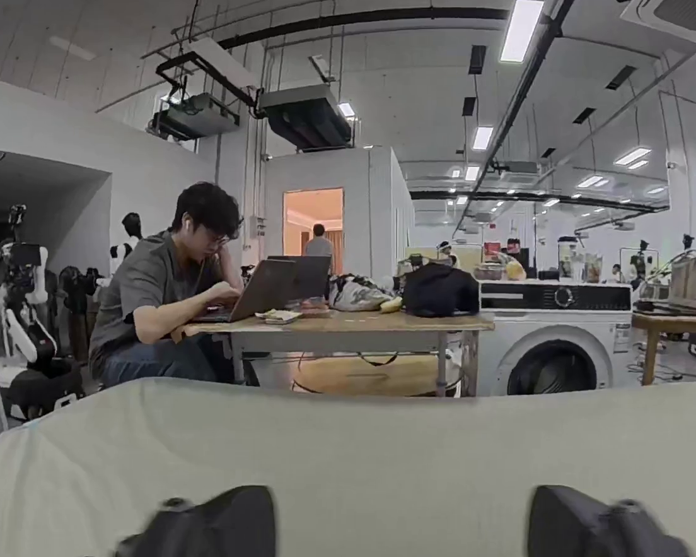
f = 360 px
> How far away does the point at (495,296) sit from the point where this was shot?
I'd say 43.9 in.
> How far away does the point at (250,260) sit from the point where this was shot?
I'd say 233.8 in.
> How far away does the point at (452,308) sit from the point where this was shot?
I'd say 43.0 in.
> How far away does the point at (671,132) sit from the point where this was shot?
I'd say 169.5 in.
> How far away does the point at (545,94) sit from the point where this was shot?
I'd say 244.2 in.
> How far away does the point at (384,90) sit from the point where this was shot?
I'd say 257.8 in.
